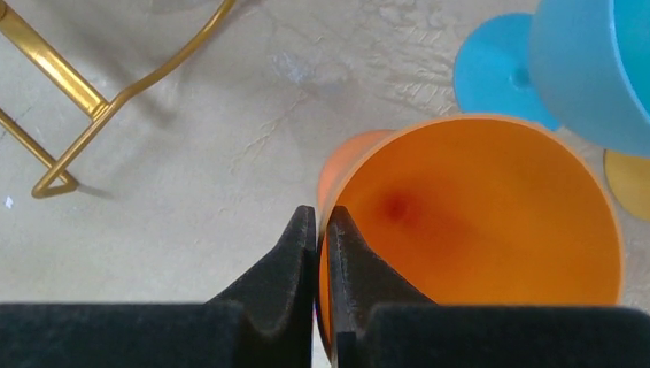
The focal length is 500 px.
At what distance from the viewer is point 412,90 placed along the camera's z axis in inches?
11.28

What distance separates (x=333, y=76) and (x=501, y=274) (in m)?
0.162

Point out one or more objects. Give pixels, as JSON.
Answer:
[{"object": "upright orange wine glass", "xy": [486, 214]}]

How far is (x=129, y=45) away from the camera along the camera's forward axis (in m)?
0.283

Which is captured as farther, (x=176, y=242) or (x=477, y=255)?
(x=176, y=242)

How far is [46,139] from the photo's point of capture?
288mm

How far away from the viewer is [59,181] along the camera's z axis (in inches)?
11.11

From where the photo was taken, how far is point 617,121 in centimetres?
14.0

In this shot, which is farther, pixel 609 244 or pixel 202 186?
pixel 202 186

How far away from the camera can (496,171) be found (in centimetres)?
15.2

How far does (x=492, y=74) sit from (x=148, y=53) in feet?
0.648

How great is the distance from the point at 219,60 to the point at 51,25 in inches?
3.90

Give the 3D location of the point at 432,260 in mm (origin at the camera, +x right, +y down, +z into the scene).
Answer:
(38, 27, 180)

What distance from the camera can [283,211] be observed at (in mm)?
293

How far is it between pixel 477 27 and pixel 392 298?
24.1cm

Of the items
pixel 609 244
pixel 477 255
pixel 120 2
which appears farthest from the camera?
pixel 120 2

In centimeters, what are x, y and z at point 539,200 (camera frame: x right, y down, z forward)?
(6.4, 0.5, 14.8)

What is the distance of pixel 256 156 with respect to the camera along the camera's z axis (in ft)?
0.950
